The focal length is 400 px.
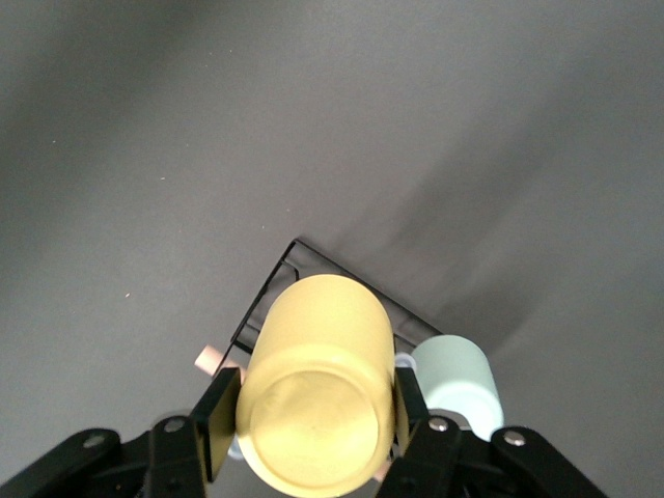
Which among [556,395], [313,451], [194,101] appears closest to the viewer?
[313,451]

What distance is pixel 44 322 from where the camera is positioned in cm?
42.6

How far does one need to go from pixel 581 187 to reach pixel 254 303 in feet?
1.18

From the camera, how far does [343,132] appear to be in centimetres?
39.6

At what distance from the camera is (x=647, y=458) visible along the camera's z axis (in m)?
0.46

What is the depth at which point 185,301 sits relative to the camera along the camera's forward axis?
42.4cm

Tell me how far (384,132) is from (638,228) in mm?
286

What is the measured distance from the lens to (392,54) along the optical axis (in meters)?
0.38

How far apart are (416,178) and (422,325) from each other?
15.5 cm

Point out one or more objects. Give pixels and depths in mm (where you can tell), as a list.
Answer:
- yellow cup (316, 395): 135 mm
- rack wire (273, 280)
- green cup (458, 382): 281 mm

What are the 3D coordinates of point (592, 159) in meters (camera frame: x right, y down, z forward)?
(0.262, -0.093, 0.404)

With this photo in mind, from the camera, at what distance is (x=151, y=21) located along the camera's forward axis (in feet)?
1.23

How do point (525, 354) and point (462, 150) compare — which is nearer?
point (462, 150)

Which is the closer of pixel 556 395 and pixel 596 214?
pixel 596 214

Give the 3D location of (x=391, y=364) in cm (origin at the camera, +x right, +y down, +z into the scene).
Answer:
(2.3, 4.6, 16.0)

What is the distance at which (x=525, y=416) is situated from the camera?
1.484 feet

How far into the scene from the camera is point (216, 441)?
0.416 feet

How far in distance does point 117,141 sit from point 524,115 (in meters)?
0.40
